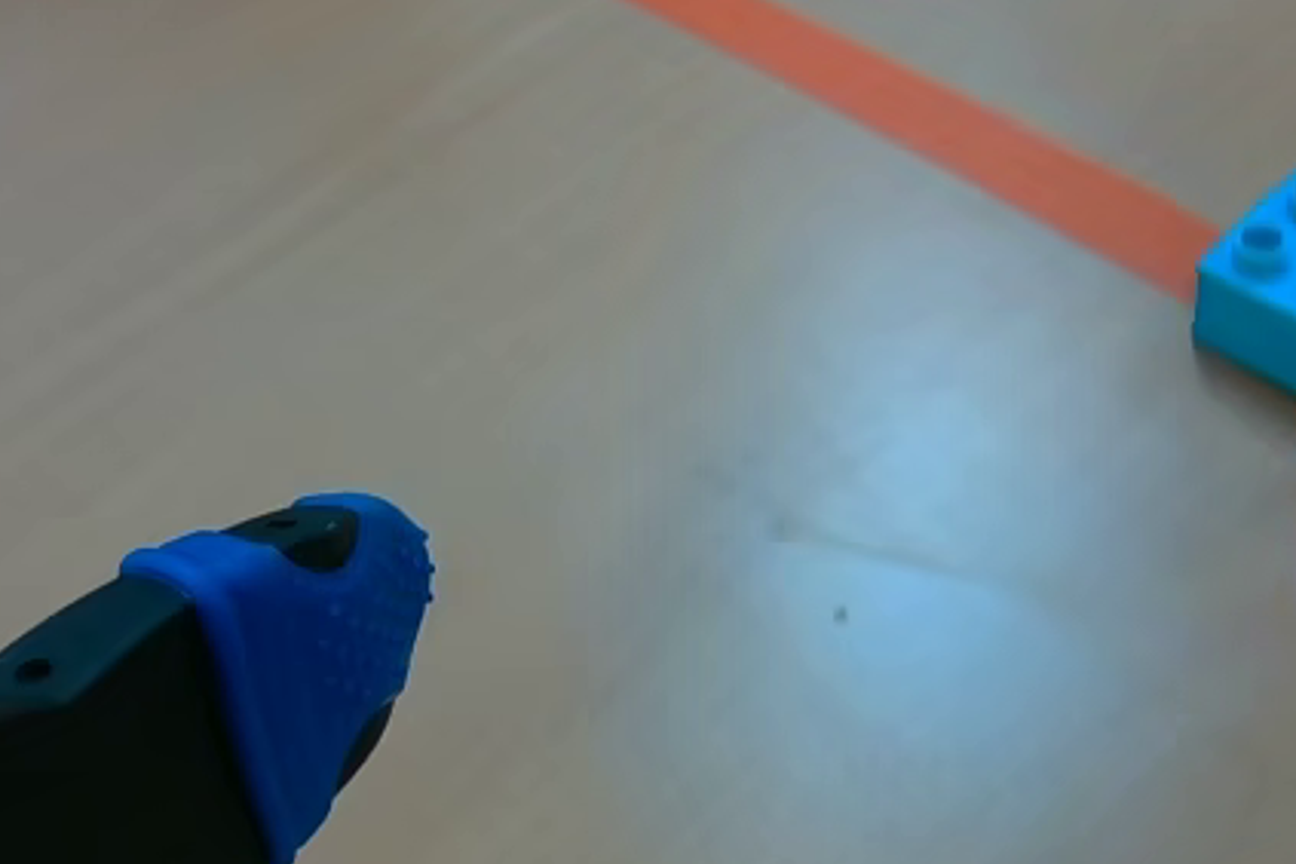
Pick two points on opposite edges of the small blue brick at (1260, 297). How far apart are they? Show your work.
True size ≈ 3.6 cm
Opposite edges: (1245, 368), (1288, 177)
Apparent size = √((1288 - 1245)² + (368 - 177)²) = 196 px
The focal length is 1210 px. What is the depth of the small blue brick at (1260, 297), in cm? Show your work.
Depth = focal length × true size / apparent size = 1210 × 3.6 / 196 = 22.2 cm
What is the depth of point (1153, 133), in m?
0.254
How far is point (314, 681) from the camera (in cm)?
9.6
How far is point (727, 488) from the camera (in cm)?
22.4
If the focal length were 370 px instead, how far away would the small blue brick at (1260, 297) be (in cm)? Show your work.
Depth = focal length × true size / apparent size = 370 × 3.6 / 196 = 6.8 cm
